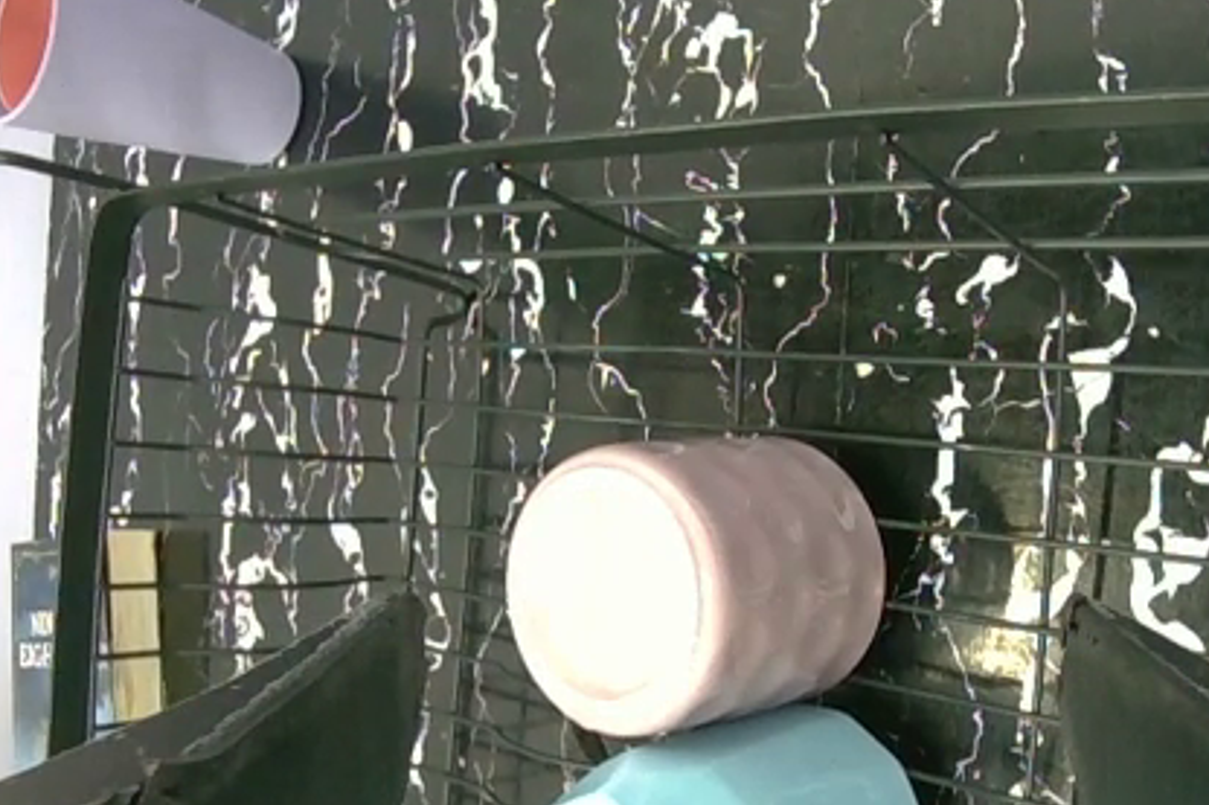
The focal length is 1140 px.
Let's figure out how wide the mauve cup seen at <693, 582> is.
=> 7.8 centimeters.
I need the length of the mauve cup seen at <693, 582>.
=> 11.5 centimeters.
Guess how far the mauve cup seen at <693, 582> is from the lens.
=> 30.0 centimeters.
